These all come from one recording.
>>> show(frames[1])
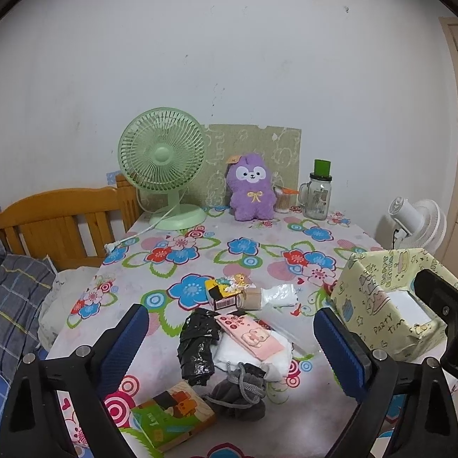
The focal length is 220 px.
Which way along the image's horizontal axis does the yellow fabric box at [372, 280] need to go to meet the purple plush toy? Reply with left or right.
Left

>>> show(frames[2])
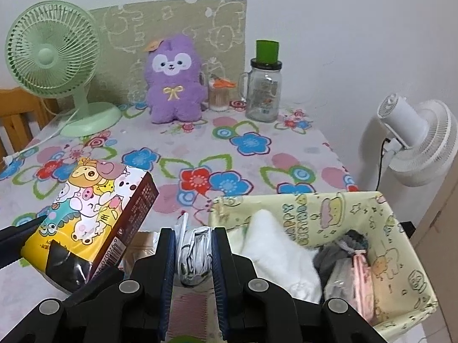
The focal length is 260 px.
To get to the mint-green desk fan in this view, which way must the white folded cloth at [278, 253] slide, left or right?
Left

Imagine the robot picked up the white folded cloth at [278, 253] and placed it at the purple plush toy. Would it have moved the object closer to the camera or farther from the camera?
Farther

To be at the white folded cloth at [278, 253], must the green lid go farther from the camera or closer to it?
Closer

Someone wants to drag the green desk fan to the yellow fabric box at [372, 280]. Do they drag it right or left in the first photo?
Right

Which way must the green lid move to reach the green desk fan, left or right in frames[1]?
Left

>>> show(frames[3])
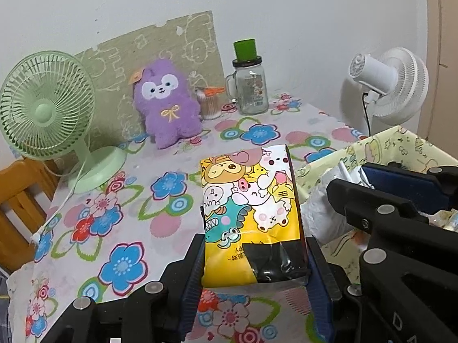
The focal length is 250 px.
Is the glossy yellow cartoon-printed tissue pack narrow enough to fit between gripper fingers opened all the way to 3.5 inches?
Yes

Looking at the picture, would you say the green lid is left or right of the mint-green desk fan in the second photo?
Right

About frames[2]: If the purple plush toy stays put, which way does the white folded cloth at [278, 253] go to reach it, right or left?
Left

